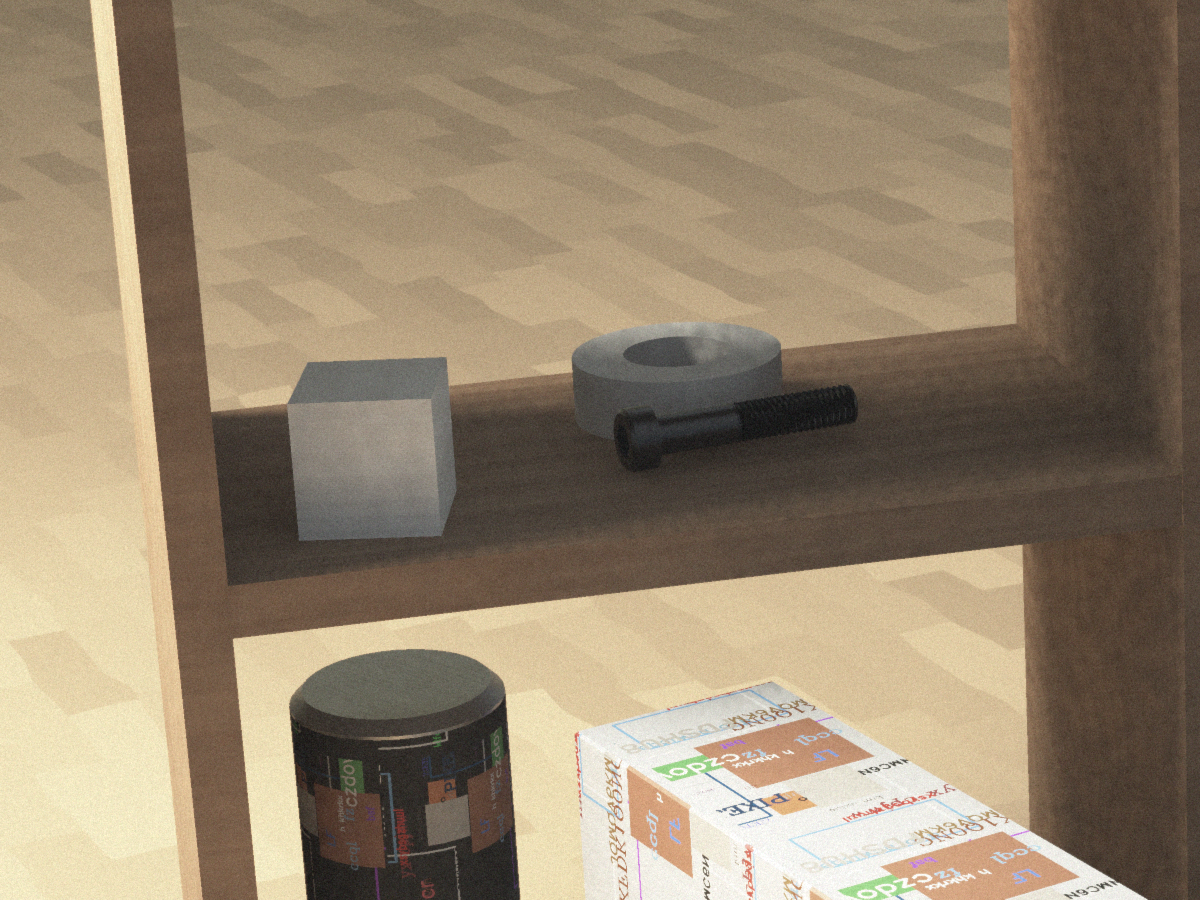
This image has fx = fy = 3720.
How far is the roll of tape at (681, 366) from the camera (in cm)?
112.8
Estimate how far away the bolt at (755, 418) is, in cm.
109.3
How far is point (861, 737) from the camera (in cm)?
96.9
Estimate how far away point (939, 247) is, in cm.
210.8
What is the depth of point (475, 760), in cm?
111.9
